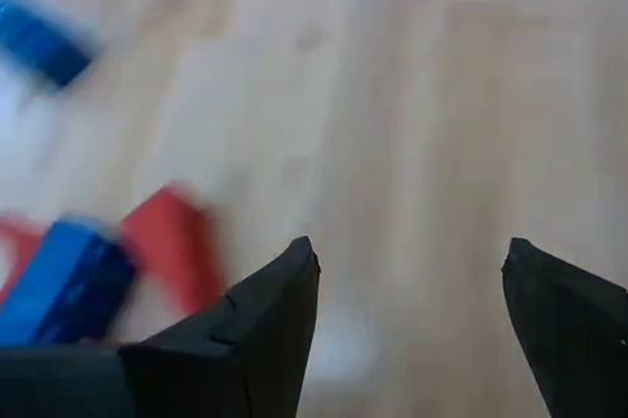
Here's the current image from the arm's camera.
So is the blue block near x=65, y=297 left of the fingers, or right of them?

From what I can see, left.

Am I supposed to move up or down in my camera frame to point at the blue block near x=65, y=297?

Nudge it down.

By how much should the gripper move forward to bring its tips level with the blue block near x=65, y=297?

It's 30 millimeters.

